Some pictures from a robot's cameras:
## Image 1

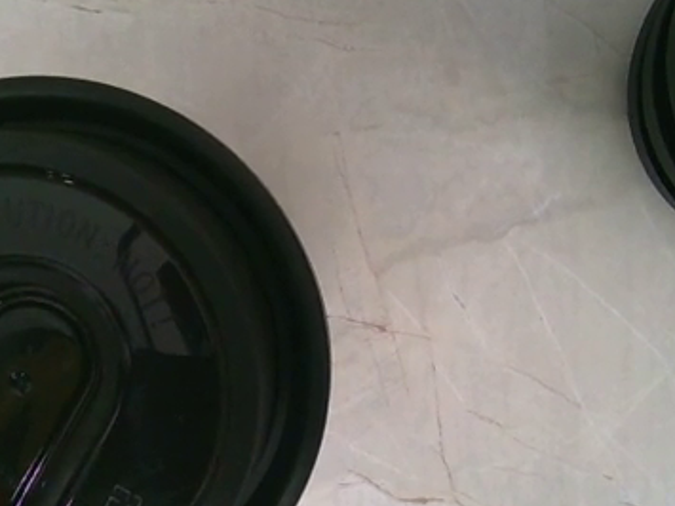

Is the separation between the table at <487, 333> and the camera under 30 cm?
Yes.
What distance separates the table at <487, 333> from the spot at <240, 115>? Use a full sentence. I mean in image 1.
Measured in 3D, the distance from the table at <487, 333> to the spot at <240, 115> is 10 cm.
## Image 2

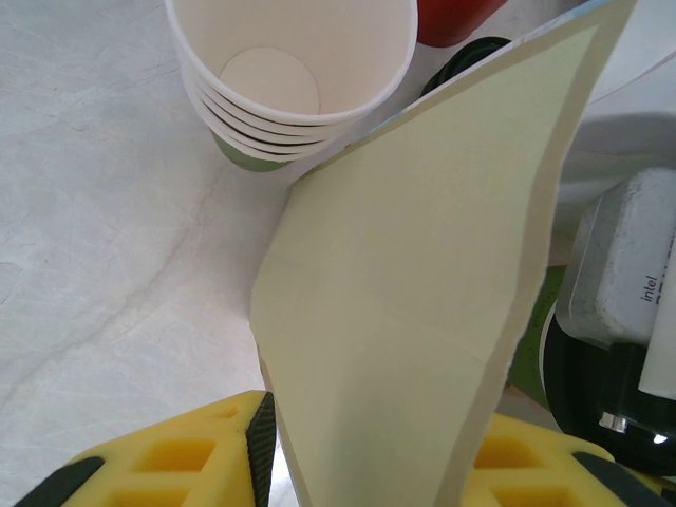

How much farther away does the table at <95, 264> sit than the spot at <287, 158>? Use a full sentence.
Along the viewing axis, the table at <95, 264> lies beyond the spot at <287, 158> by 8 cm.
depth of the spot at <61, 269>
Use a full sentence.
The spot at <61, 269> lies at roughly 27 cm from the camera.
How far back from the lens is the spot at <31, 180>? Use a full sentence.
From the lens, the spot at <31, 180> is about 27 cm away.
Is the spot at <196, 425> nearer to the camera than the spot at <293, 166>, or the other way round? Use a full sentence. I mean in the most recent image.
Between the spot at <293, 166> and the spot at <196, 425>, the lens is nearest to the spot at <196, 425>.
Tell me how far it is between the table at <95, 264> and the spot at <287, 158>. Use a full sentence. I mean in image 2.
The real-world distance between the table at <95, 264> and the spot at <287, 158> is approximately 17 cm.
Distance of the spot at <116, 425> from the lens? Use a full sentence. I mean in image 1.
The z-distance from the camera to the spot at <116, 425> is 10 cm.
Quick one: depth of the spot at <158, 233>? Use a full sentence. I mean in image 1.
From the lens, the spot at <158, 233> is about 10 cm away.
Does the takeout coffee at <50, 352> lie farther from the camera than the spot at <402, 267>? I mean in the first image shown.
No.
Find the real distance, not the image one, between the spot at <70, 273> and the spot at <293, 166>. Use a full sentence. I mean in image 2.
Between the spot at <70, 273> and the spot at <293, 166>, the distance is 17 cm.
